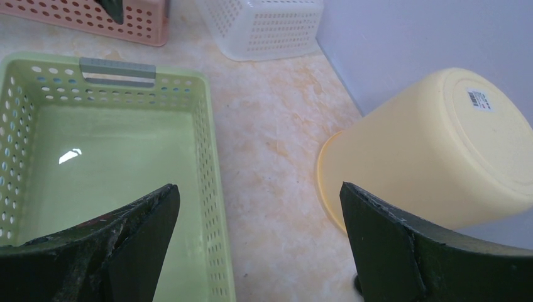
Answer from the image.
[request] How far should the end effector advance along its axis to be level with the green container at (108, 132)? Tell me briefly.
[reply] 20 cm in the pointing direction.
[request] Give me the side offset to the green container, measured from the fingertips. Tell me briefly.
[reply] Something like 23 cm to the left.
